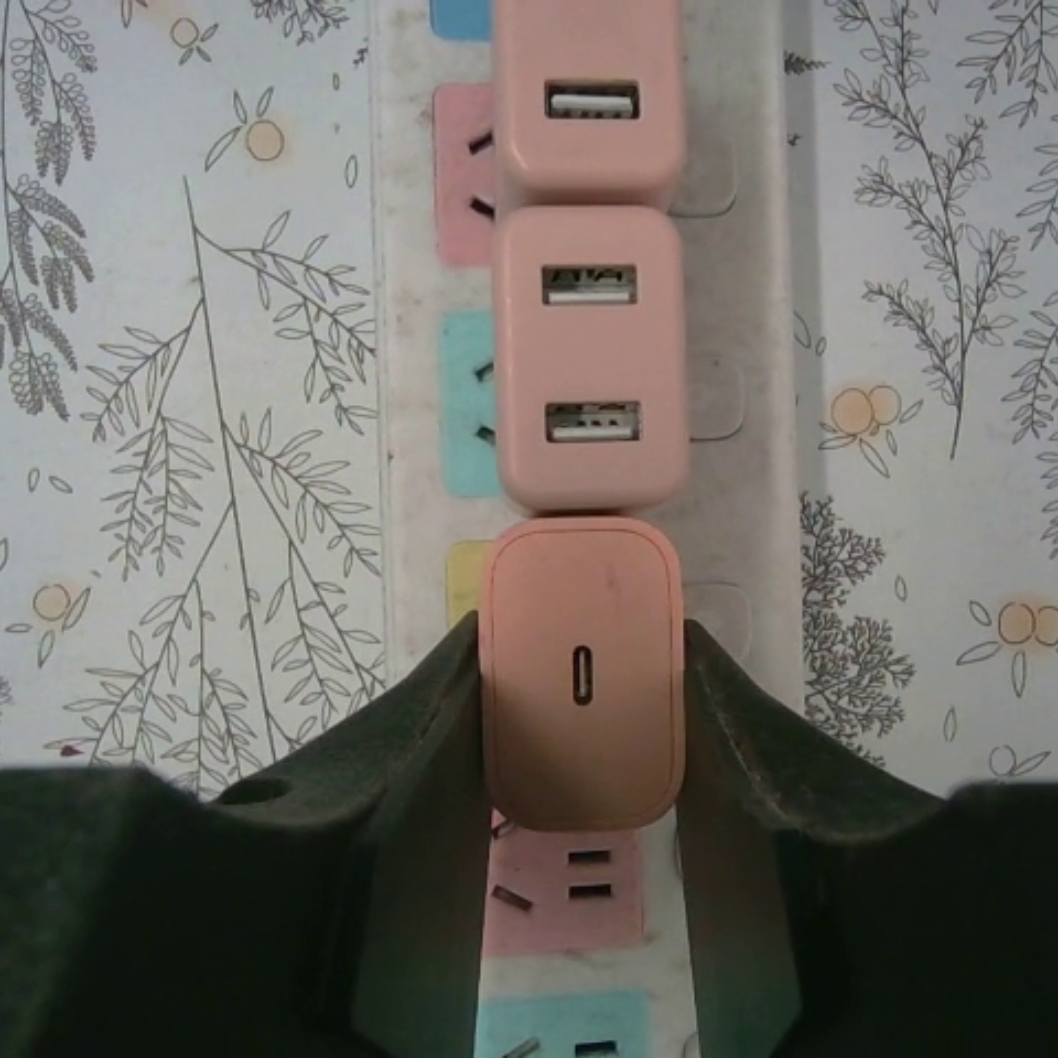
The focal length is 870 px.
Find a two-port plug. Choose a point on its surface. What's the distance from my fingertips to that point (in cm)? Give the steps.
Where the fingertips would meet: pixel (587, 637), depth ≈ 14.9 cm
Two-port plug: pixel (589, 353), depth ≈ 11.3 cm
Ahead = object depth − fingertip depth = 11.3 − 14.9 = -3.6 cm
Right of the fingertips ≈ 0.1 cm
Down from the fingertips ≈ -4.1 cm
Total distance = √(ahead² + right² + down²) = √((-3.6)² + 0.1² + (-4.1)²) = 5.5 cm
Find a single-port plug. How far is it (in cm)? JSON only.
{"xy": [583, 739], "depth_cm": 11.7}
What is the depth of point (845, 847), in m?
0.045
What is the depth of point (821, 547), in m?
0.194
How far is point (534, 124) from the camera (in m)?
0.113
